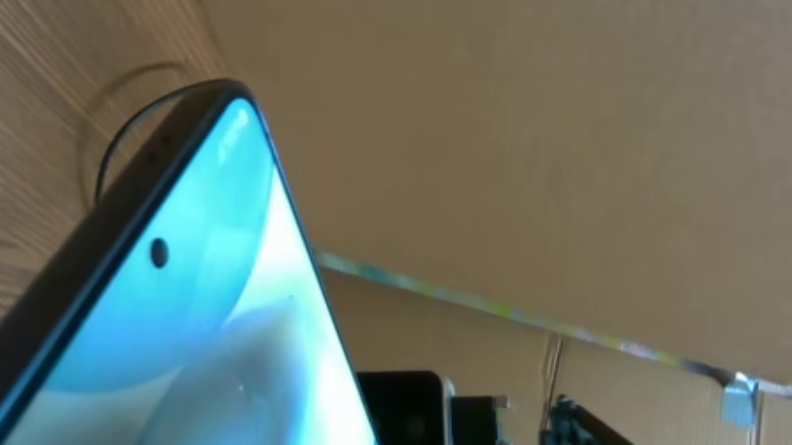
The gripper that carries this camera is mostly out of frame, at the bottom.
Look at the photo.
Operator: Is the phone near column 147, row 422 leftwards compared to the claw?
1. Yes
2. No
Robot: 1
